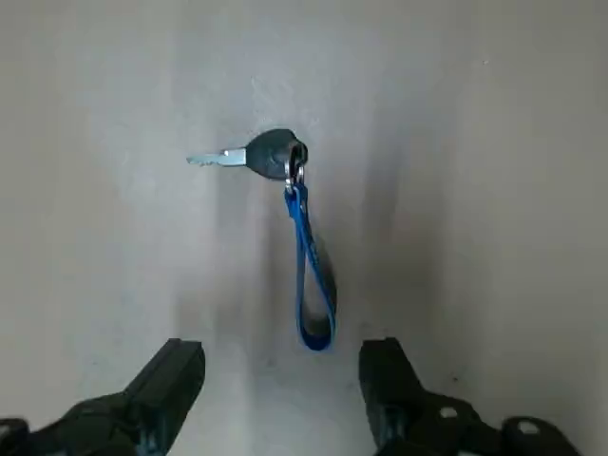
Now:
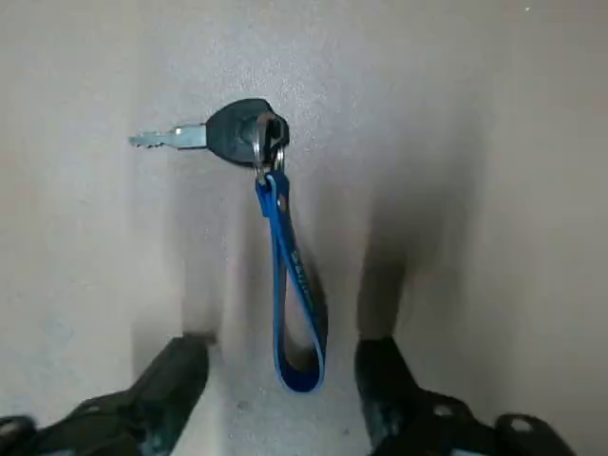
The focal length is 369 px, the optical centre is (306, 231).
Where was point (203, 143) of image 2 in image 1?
[244, 162]
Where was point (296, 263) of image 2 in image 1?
[314, 252]
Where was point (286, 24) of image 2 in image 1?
[304, 72]
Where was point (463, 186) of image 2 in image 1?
[438, 194]
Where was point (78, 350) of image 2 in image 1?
[142, 320]
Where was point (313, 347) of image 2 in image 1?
[326, 315]
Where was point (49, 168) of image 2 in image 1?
[124, 181]
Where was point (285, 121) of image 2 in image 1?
[305, 145]
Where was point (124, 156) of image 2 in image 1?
[181, 171]
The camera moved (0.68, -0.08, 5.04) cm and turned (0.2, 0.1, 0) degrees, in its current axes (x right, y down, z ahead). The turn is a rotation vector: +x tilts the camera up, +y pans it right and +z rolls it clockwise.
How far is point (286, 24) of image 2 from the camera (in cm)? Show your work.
Same point in image 1: (304, 72)
Lens distortion: small
With the camera's turn undone = (304, 72) rotated by (-0.2, -0.1, 0) degrees = (303, 74)
Disparity in y = 74 - 24 = 50 px
Pixels from centre = 74 - 231 = -157 px
Depth = (focal length * move down - pixels from centre * move ahead) / disparity = (369 * (-0.08) - (-157) * 5.04) / 50 = (-29.52 - (-791.28)) / 50 = 761.76 / 50 = 15.2 cm
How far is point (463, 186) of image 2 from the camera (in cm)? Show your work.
Same point in image 1: (438, 194)
Lens distortion: small
With the camera's turn undone = (438, 194) rotated by (-0.2, -0.1, 0) degrees = (437, 195)
Disparity in x = 437 - 463 = -26 px
Pixels from centre = 437 - 306 = 131 px
Depth = (focal length * move right - pixels from centre * move ahead) / disparity = (369 * 0.68 - 131 * 5.04) / (-26) = (250.92 - 660.24) / (-26) = -409.32 / (-26) = 15.7 cm
